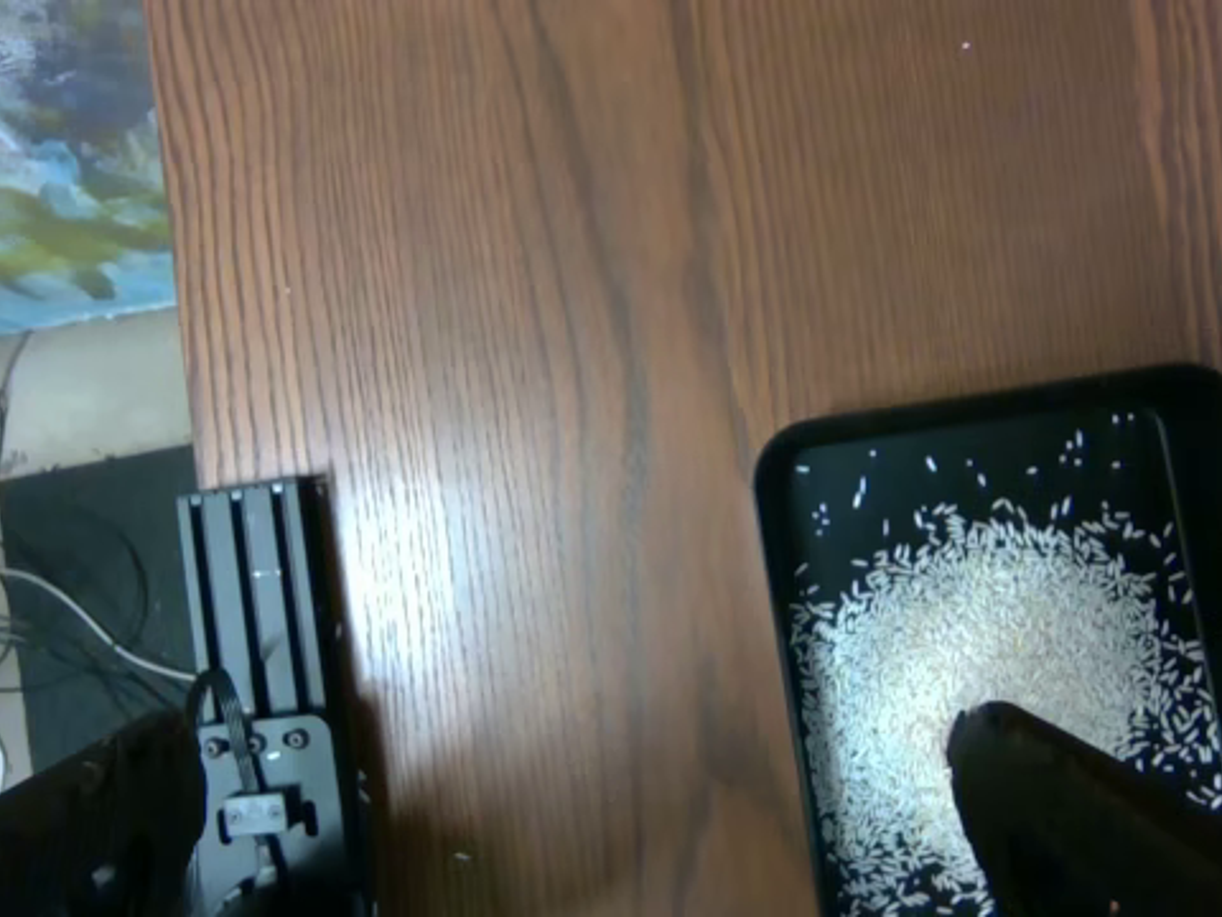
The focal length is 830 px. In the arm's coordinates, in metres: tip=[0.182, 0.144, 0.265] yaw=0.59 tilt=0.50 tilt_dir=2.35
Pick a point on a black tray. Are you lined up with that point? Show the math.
Black tray: pixel (1162, 421)
Where the gripper would land: (630, 559)
Offset right in the image ≈ 0.218 m
Offset up in the image ≈ 0.062 m
Image right, in the arm's axes = (cos(yaw), sin(yaw)) = (cos(0.59), sin(0.59)) = (0.831, 0.556)
Image up, in the arm's axes = (-sin(yaw), cos(yaw)) = (-0.556, 0.831)
Move = offset right × image right + offset up × image up = 0.218 × (0.831, 0.556) + 0.062 × (-0.556, 0.831) = (0.147, 0.173) m
Goal = tip + move = (0.182, 0.144) + (0.147, 0.173) = (0.329, 0.317) m
Length of the move = √(0.147² + 0.173²) = 0.227 m
Lined up (within 0.02 m)? 0.227 ≥ 0.02, so no
